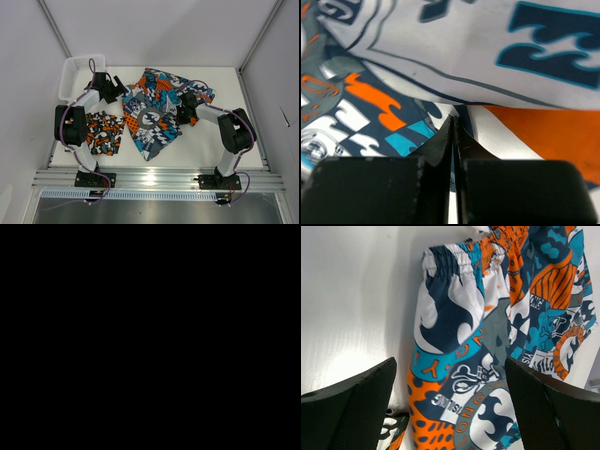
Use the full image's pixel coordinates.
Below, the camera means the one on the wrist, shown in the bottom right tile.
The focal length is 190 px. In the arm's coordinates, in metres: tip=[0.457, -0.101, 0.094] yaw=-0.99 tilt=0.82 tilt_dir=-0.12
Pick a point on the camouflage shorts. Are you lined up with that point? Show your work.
Camouflage shorts: pixel (392, 431)
Going straight down, the gripper lands at: (435, 355)
Offset right in the image ≈ -0.031 m
Offset up in the image ≈ -0.110 m
Image right, in the arm's axes = (cos(yaw), sin(yaw)) = (cos(-0.99), sin(-0.99)) = (0.549, -0.836)
Image up, in the arm's axes = (-sin(yaw), cos(yaw)) = (0.836, 0.549)
Move = offset right · image right + offset up · image up = -0.031 · (0.549, -0.836) + (-0.110) · (0.836, 0.549) = (-0.109, -0.034) m
New position = tip + move = (0.457, -0.101) + (-0.109, -0.034) = (0.348, -0.135) m
Distance to move = √((-0.109)² + (-0.034)²) = 0.114 m
Lined up (within 0.02 m)? 0.114 ≥ 0.02, so no
